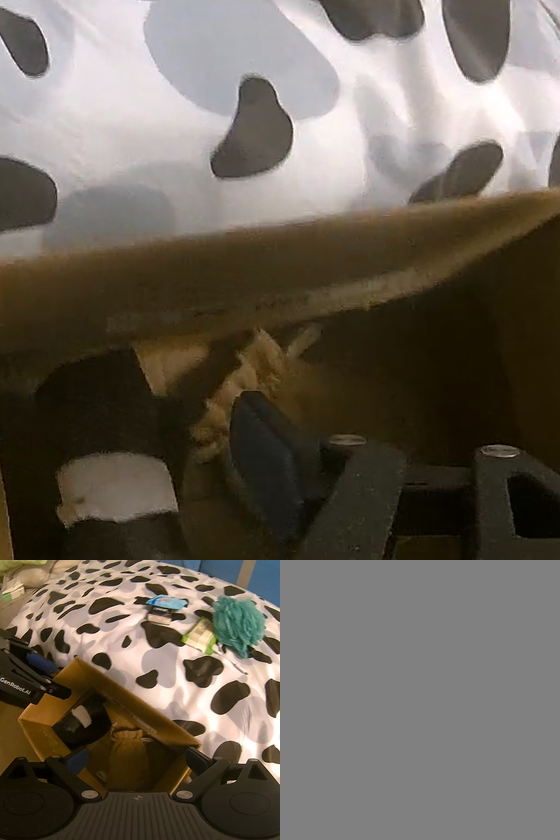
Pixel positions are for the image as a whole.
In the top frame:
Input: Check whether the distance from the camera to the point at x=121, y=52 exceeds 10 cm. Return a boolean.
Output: True
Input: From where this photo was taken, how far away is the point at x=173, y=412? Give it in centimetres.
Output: 33.0 cm.
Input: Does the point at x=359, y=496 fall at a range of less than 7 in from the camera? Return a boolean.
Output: True
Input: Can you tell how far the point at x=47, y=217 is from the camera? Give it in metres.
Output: 0.231 m.
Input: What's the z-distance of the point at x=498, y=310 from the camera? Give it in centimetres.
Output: 32.3 cm.
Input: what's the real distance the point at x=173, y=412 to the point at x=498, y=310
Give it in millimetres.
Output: 163 mm.
